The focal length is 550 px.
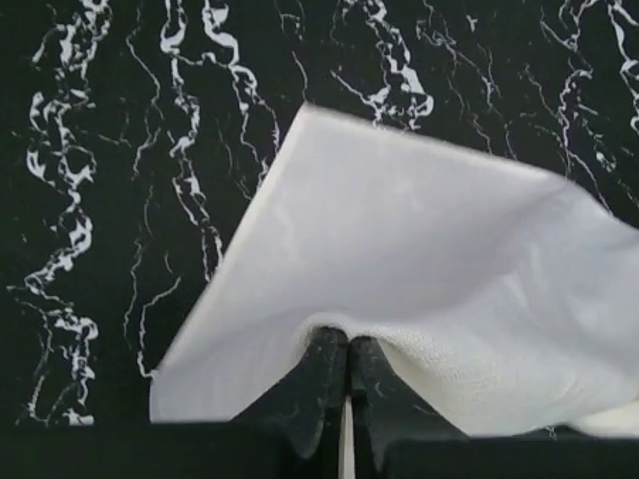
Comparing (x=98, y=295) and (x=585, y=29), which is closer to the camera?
(x=98, y=295)

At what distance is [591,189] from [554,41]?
14.4 cm

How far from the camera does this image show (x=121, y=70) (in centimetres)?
48.2

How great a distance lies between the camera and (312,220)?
0.421 metres

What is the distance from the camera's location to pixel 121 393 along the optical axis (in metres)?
0.385

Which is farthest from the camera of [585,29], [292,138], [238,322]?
[585,29]

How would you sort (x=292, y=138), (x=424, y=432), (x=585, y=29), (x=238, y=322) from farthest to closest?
(x=585, y=29) → (x=292, y=138) → (x=238, y=322) → (x=424, y=432)

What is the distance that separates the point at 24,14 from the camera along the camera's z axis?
506 mm

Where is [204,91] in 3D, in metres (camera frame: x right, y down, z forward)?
(-0.094, -0.122, 0.471)

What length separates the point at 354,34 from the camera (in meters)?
0.487

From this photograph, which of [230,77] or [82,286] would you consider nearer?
[82,286]

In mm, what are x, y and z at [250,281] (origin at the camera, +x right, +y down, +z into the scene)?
(-50, 31, 407)

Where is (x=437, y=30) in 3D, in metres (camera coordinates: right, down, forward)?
(0.103, -0.183, 0.485)

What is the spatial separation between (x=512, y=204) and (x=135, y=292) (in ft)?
0.938

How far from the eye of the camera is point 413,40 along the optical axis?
0.482 meters

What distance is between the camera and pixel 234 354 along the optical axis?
0.381 m

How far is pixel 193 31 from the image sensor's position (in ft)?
1.618

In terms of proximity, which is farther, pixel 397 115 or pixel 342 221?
pixel 397 115

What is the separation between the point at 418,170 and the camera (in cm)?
42.9

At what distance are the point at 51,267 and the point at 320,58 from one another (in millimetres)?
271

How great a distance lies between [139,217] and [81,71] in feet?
0.484

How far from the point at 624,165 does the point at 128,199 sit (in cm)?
39.4

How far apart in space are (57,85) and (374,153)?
0.885 feet
